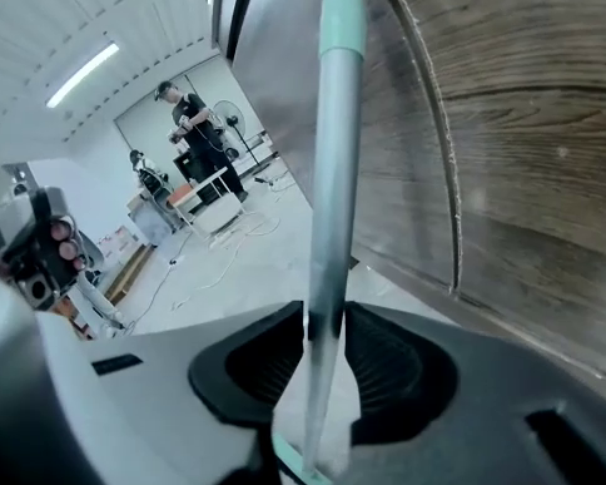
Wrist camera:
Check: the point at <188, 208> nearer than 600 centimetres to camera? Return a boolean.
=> True
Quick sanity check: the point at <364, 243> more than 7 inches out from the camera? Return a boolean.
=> True
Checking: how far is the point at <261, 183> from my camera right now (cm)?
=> About 245.5 centimetres from the camera.
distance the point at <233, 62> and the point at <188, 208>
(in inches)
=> My estimate is 165.6 inches.
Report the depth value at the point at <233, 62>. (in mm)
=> Its depth is about 282 millimetres.
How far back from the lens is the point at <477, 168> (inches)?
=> 4.0 inches.
